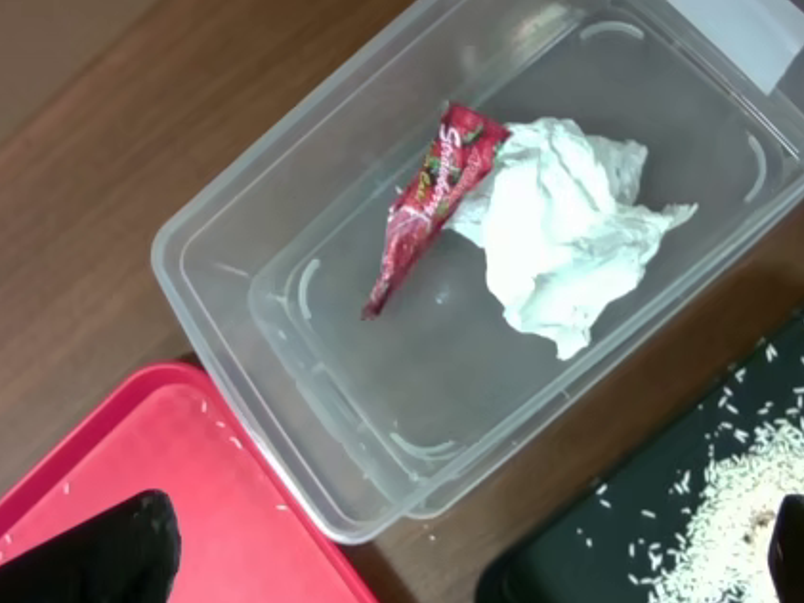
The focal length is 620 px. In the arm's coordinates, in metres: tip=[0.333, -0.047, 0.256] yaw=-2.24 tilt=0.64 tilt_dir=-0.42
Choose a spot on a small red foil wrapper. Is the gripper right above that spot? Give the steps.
Small red foil wrapper: pixel (461, 157)
Where the gripper would land: (561, 444)
Offset right in the picture ≈ -0.052 m
Offset up in the picture ≈ 0.161 m
Picture right, in the arm's axes = (cos(yaw), sin(yaw)) = (cos(-2.24), sin(-2.24)) = (-0.620, -0.784)
Picture up, in the arm's axes = (-sin(yaw), cos(yaw)) = (0.784, -0.620)
Move = offset right · picture right + offset up · picture up = -0.052 · (-0.620, -0.784) + 0.161 · (0.784, -0.620) = (0.158, -0.059) m
Target = tip + move = (0.333, -0.047) + (0.158, -0.059) = (0.491, -0.106) m
Distance to move = √(0.158² + (-0.059)²) = 0.169 m
Lined up (within 0.02 m)? 0.169 ≥ 0.02, so no
